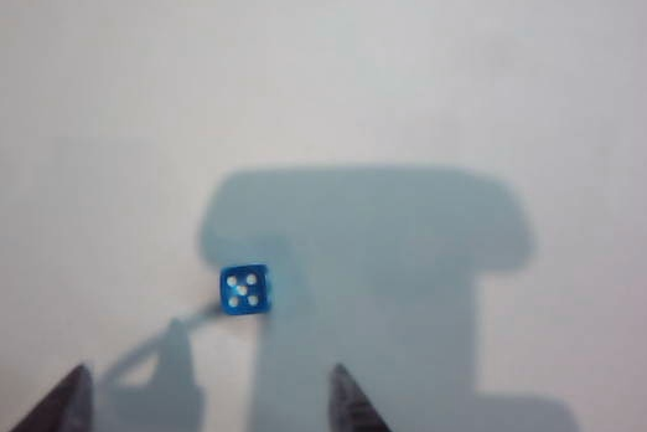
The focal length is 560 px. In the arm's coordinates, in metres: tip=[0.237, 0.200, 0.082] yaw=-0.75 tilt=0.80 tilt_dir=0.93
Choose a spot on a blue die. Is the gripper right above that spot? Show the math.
Blue die: pixel (246, 288)
Spot straight below the gripper: (251, 338)
Gap right in the image ≈ 0.000 m
Gap up in the image ≈ 0.013 m
Image right, in the arm's axes = (cos(yaw), sin(yaw)) = (cos(-0.75), sin(-0.75)) = (0.732, -0.682)
Image up, in the arm's axes = (-sin(yaw), cos(yaw)) = (0.682, 0.732)
Move = gap right × image right + gap up × image up = 0.000 × (0.732, -0.682) + 0.013 × (0.682, 0.732) = (0.009, 0.010) m
Goal = tip + move = (0.237, 0.200) + (0.009, 0.010) = (0.246, 0.210) m
Distance to move = √(0.009² + 0.010²) = 0.013 m
Lined up (within 0.02 m)? 0.013 < 0.02, so yes
